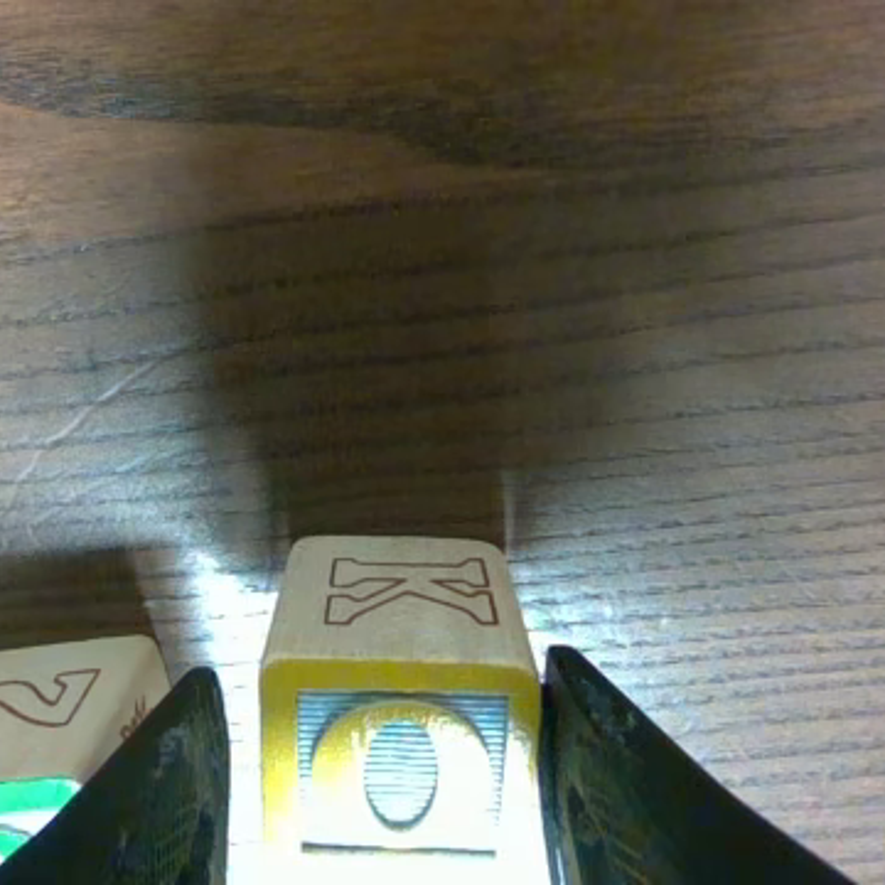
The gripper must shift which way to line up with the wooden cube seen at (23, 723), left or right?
Left.
